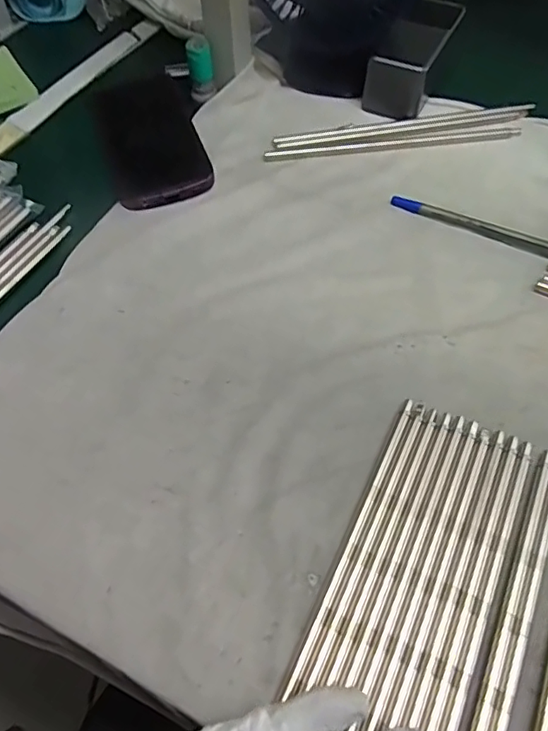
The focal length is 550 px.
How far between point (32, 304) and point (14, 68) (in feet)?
1.05

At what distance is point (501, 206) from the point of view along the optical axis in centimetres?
44.5

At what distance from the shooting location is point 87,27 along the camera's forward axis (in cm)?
61.0

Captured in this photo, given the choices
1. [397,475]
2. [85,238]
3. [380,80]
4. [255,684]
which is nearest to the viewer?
[255,684]

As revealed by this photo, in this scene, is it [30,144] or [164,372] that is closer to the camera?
[164,372]

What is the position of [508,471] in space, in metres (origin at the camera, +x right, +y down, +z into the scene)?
(0.133, 0.060, 0.314)

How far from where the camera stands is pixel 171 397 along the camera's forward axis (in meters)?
0.35

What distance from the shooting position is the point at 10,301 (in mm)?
396

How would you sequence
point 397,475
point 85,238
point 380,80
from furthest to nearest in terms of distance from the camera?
point 380,80
point 85,238
point 397,475

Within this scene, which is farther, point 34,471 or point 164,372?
point 164,372

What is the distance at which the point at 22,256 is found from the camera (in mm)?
419

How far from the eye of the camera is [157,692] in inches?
10.28

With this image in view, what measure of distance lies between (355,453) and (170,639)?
141 mm

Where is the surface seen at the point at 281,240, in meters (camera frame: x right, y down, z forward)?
(0.006, -0.096, 0.425)

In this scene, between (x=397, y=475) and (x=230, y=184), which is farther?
(x=230, y=184)

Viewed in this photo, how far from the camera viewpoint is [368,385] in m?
0.35

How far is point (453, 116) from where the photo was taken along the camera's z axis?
1.626 ft

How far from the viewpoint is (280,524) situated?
30.4 centimetres

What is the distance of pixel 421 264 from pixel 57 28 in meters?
0.52

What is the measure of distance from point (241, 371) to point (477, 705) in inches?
8.59

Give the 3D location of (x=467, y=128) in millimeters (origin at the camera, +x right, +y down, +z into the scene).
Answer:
(171, -210, 489)

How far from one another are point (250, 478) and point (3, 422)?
157 millimetres

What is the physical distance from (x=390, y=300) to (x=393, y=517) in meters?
0.16
